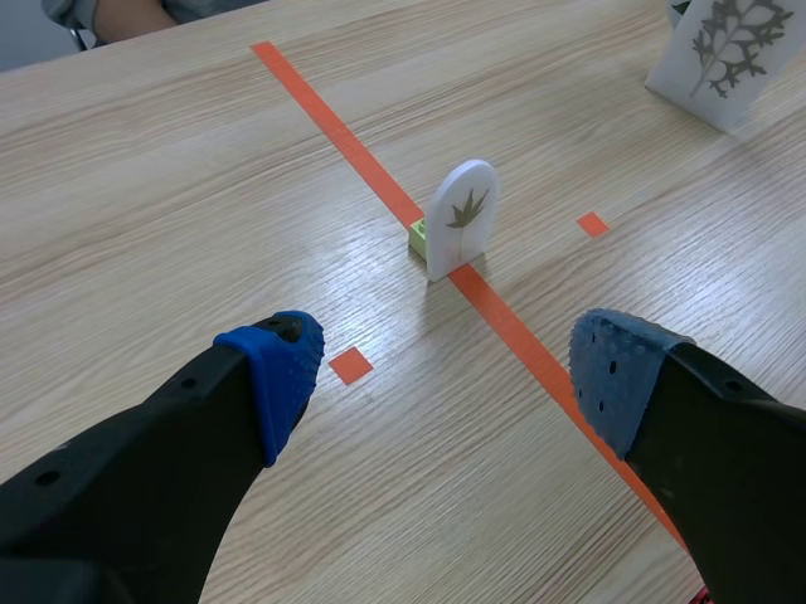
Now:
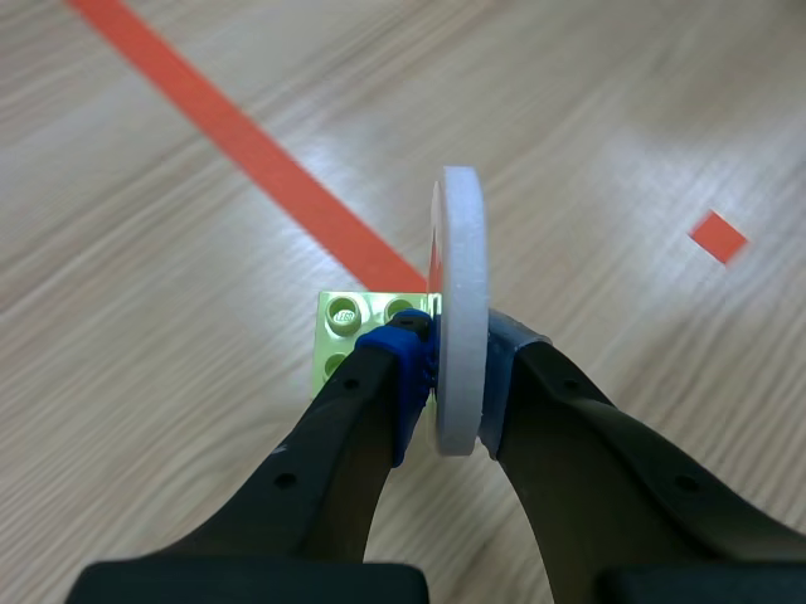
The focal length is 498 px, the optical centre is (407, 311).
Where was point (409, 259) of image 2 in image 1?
[419, 206]
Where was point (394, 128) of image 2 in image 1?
[424, 146]
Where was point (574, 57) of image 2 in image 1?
[533, 127]
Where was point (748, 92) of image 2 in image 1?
[630, 159]
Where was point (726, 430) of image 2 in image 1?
[570, 311]
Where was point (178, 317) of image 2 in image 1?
[295, 212]
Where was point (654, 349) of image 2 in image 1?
[541, 268]
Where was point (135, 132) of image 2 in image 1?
[288, 127]
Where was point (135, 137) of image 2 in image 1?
[287, 130]
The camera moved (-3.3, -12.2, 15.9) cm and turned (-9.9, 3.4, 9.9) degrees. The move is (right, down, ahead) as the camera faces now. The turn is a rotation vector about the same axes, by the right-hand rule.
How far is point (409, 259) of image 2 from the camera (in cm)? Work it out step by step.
In image 1: (419, 206)
Lens distortion: small
Corrected for the turn = (419, 206) rotated by (9.9, -3.4, -9.9) degrees = (362, 114)
Shift in y = 114 − 259 = -145 px
Pixels from centre = 114 − 311 = -197 px
Depth = (focal length × move down − pixels from centre × move ahead) / shift = (498 × (-12.2) − (-197) × 15.9) / (-145) = (-6075.6 − (-3132.3)) / (-145) = -2943.3 / (-145) = 20.3 cm
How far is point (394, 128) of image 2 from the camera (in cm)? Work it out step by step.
In image 1: (424, 146)
Lens distortion: small
Corrected for the turn = (424, 146) rotated by (9.9, -3.4, -9.9) degrees = (356, 46)
Shift in y = 46 − 128 = -82 px
Pixels from centre = 46 − 311 = -265 px
Depth = (focal length × move down − pixels from centre × move ahead) / shift = (498 × (-12.2) − (-265) × 15.9) / (-82) = (-6075.6 − (-4213.5)) / (-82) = -1862.1 / (-82) = 22.7 cm
